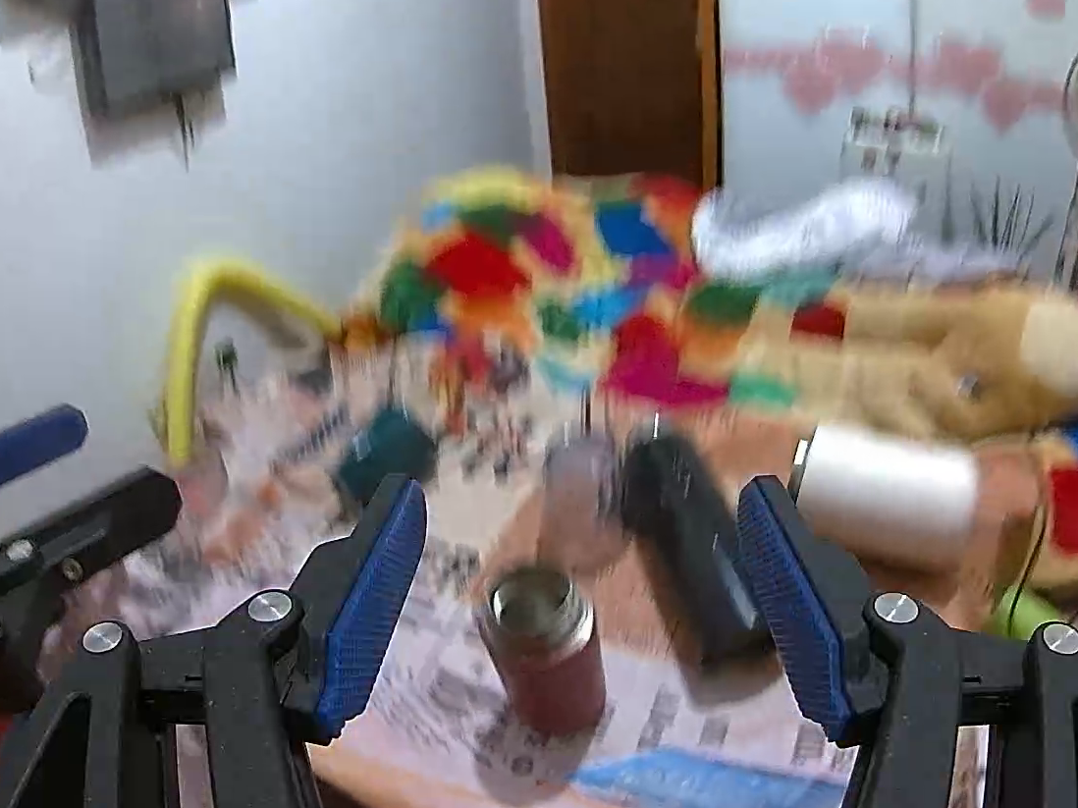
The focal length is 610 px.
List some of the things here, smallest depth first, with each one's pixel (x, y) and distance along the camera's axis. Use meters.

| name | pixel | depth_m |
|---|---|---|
| white paper roll | [898, 502] | 0.361 |
| black bottle | [672, 500] | 0.415 |
| colorful blanket | [599, 283] | 1.063 |
| yellow foam tube | [205, 281] | 1.283 |

